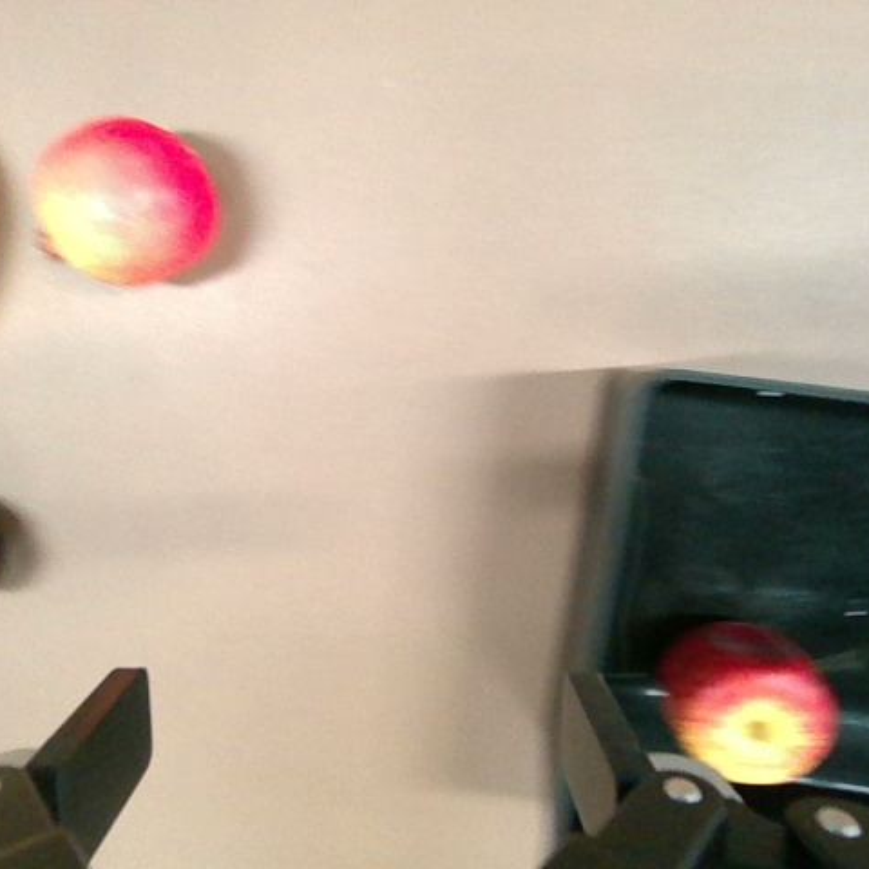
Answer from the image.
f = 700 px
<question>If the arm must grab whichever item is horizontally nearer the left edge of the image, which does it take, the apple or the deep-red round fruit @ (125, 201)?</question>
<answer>the deep-red round fruit</answer>
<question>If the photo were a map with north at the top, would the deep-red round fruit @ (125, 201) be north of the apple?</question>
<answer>yes</answer>
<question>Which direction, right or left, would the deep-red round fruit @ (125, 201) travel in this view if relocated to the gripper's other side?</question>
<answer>right</answer>
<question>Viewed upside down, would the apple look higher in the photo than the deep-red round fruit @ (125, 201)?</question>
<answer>yes</answer>
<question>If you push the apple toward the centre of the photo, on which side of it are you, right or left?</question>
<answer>right</answer>
